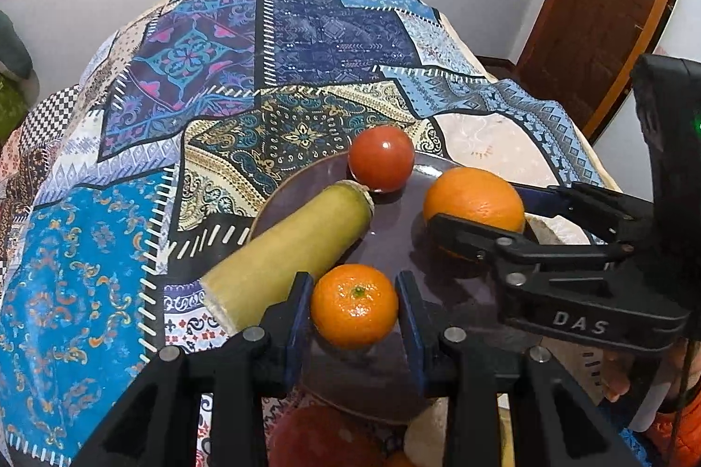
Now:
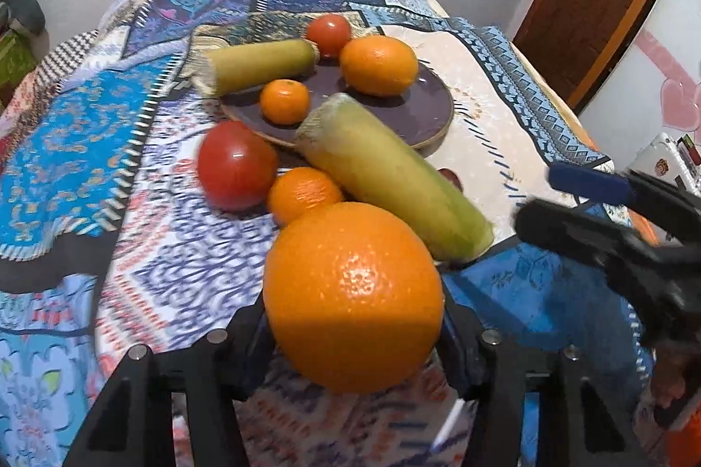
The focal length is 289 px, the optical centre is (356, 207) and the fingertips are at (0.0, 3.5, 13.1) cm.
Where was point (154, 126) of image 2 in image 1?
[167, 334]
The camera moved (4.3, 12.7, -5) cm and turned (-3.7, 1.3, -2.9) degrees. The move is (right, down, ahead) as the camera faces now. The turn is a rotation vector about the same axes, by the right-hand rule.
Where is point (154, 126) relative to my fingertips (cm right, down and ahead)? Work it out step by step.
In image 1: (167, 334)
Lens distortion: too large to triangulate
Estimated depth ≈ 18.4 cm
Right of the camera ≈ -16.3 cm
Down from the camera ≈ -6.5 cm
From the fingertips = (right, down, depth) - fingertips = (-16.3, -6.5, 18.4) - (0.0, 3.5, 13.1) = (-16.3, -10.0, 5.3) cm
Between the fingers? no
